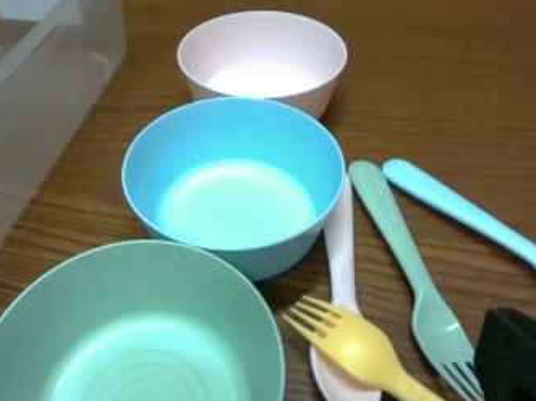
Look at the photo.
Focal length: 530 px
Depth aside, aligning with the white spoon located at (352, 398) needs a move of 0.055 m right and 0.116 m down.
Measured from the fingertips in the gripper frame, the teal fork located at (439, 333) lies 0.101 m right, 0.109 m down and 0.113 m forward.
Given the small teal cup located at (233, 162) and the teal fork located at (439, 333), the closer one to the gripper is the teal fork.
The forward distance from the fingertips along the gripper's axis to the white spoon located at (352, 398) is 0.084 m.
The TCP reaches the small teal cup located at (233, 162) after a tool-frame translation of 0.007 m right, 0.081 m down and 0.237 m forward.
